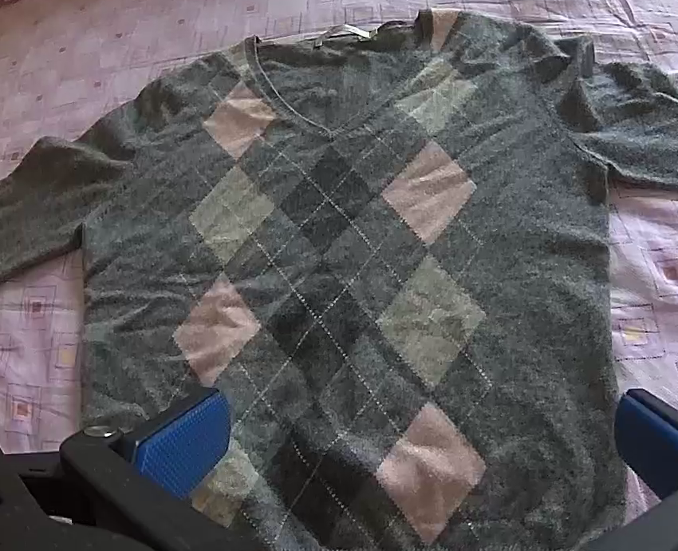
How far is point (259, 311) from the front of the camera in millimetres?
403

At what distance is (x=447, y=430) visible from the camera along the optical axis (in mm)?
347

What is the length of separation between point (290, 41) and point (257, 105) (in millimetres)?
94

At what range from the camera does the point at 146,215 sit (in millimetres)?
468

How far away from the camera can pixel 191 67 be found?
1.765 feet

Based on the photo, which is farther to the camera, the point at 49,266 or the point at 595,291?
the point at 49,266

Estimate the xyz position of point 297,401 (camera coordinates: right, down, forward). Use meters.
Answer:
(-0.027, 0.079, 0.370)

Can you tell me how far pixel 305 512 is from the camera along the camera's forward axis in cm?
34.5

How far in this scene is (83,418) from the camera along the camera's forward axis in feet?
1.291

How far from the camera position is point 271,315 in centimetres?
40.0

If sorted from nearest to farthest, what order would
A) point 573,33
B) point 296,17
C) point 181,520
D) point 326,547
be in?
point 181,520 < point 326,547 < point 573,33 < point 296,17

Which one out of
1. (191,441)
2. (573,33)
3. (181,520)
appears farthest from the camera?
(573,33)

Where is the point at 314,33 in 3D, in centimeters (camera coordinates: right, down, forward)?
(-2.9, -23.2, 54.4)

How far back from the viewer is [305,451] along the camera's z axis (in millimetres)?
352

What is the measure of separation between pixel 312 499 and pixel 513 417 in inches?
5.20

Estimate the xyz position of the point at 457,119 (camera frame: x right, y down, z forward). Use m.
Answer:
(0.092, -0.124, 0.453)

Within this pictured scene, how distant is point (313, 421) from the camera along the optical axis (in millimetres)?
360

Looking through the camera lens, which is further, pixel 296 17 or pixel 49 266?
pixel 296 17

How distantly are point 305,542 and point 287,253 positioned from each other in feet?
0.647

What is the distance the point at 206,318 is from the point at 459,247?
18.2 centimetres

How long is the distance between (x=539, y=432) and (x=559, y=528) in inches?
2.37

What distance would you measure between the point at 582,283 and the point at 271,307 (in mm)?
209

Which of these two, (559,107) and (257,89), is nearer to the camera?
(559,107)
